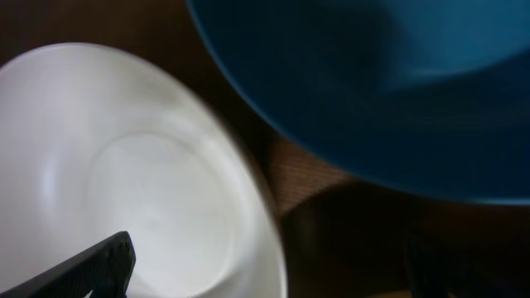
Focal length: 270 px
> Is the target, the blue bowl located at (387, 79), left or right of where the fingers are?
Right.
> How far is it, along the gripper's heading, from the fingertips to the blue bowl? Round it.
6cm.
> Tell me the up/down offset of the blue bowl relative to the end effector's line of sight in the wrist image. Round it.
5cm up.
